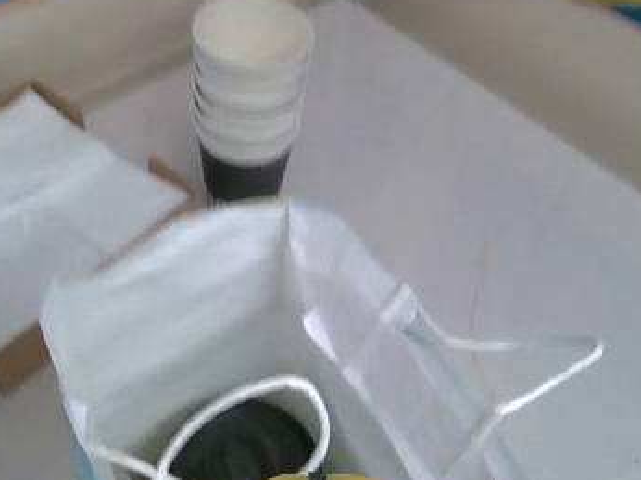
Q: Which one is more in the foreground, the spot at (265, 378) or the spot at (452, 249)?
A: The spot at (265, 378), it seems.
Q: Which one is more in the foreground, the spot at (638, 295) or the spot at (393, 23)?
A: The spot at (638, 295), it seems.
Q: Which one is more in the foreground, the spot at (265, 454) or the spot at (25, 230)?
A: The spot at (265, 454), it seems.
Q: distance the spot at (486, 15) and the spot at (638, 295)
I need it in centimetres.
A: Best guess: 36.5 cm.
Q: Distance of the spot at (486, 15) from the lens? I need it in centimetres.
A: 83.5 cm or so.
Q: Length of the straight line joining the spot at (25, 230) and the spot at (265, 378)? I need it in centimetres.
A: It comes to 26.4 cm.
